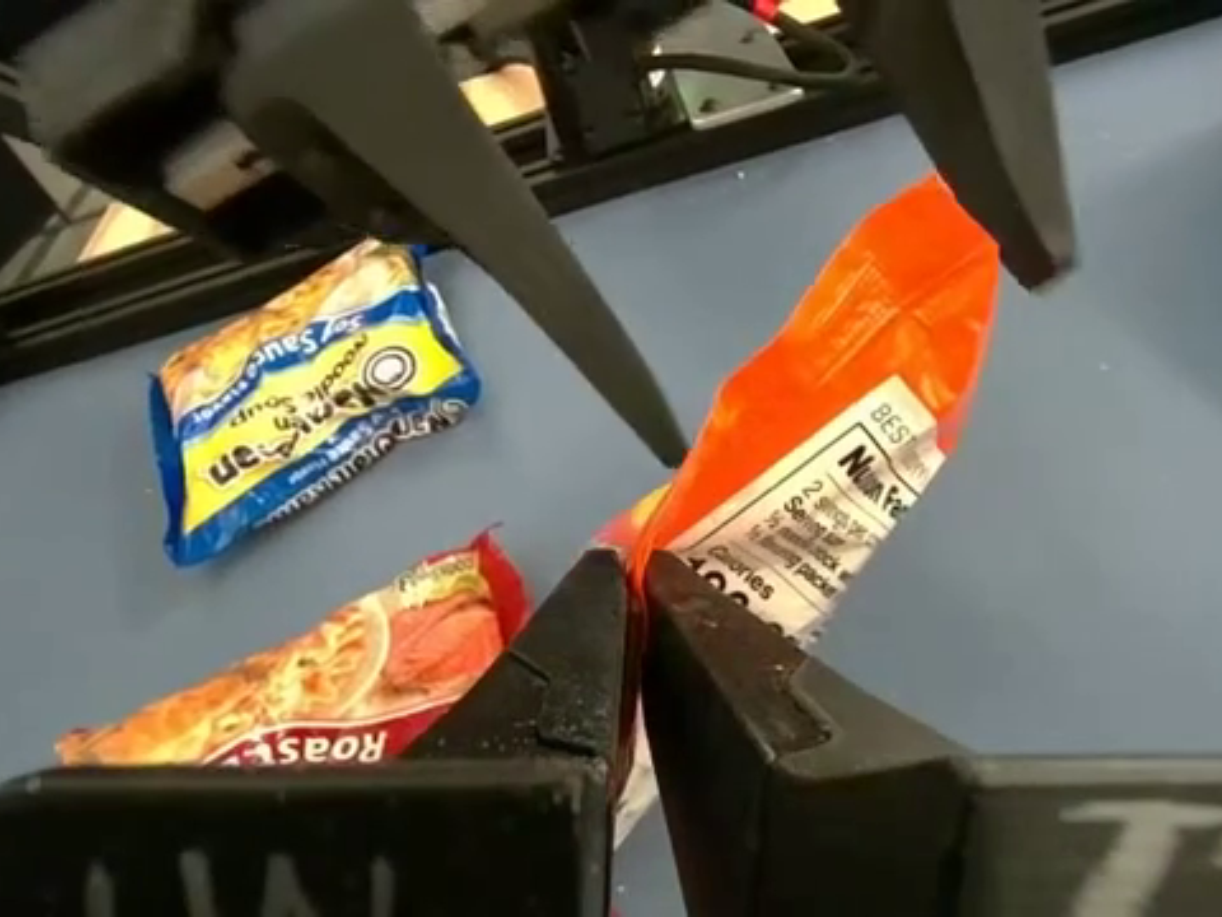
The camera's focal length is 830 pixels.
<question>Looking at the red Maruchan noodle packet at column 329, row 699, would the yellow-and-blue Maruchan packet at column 334, row 373 have to come closer to the camera or go farther from it to end up there?</question>
<answer>closer</answer>
<question>Relative to the photo, should the red Maruchan noodle packet at column 329, row 699 be pushed down or up so it arrives at the yellow-and-blue Maruchan packet at column 334, row 373?</question>
<answer>up</answer>
<question>Is the yellow-and-blue Maruchan packet at column 334, row 373 narrower than 30 cm or not? Yes or no?</question>
<answer>yes</answer>
<question>what sideways direction should the red Maruchan noodle packet at column 329, row 699 move in to be centred in the image horizontally?</question>
<answer>right</answer>
<question>Which direction must the yellow-and-blue Maruchan packet at column 334, row 373 be moved, horizontally, to be centred in the photograph?</question>
<answer>right</answer>
